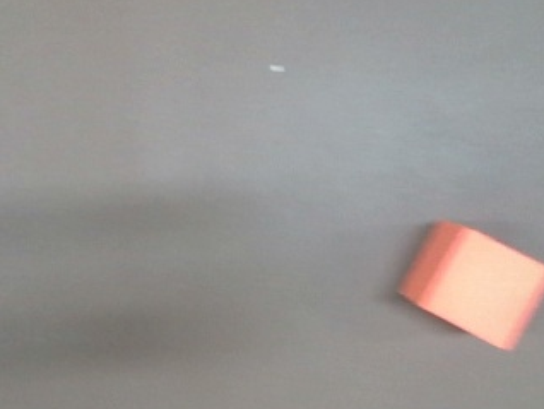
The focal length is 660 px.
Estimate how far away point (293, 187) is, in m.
0.479
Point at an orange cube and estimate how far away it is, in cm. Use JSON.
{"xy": [473, 279], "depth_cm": 42.0}
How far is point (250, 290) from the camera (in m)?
0.488
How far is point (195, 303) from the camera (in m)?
0.491
